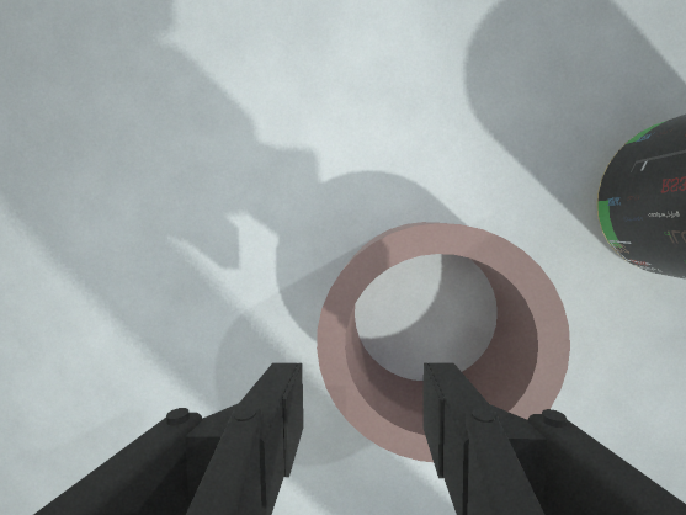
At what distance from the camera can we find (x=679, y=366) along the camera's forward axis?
0.555 ft

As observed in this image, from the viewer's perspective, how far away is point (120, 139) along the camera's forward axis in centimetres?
19.1

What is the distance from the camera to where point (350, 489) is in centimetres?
19.9

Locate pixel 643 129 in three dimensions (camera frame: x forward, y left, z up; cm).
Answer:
(15.9, -14.5, 6.2)

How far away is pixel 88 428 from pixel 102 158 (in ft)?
0.541

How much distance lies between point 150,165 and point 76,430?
17.2 centimetres

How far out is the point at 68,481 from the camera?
22.1 centimetres

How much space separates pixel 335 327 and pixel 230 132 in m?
0.120

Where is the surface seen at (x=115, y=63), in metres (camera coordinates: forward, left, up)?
(0.186, 0.123, 0.105)

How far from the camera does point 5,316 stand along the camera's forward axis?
8.36 inches

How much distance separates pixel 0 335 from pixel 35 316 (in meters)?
0.028

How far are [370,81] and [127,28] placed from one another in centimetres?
13.3

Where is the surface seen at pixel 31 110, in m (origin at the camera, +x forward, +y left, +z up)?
(0.195, 0.175, 0.083)

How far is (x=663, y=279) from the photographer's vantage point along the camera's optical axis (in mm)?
165

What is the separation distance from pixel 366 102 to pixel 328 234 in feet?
0.232

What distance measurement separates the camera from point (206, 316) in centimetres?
19.7

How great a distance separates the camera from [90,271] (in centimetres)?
20.2

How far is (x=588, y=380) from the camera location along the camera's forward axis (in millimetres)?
175
